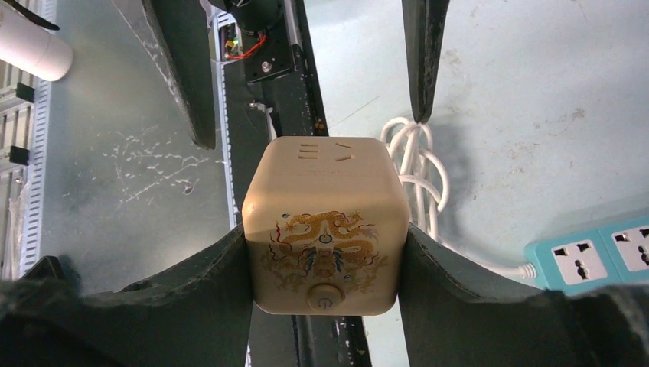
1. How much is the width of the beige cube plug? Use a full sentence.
For the beige cube plug, the width is 5.4 cm.
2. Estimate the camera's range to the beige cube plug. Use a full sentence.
In this image, the depth of the beige cube plug is roughly 10.6 cm.
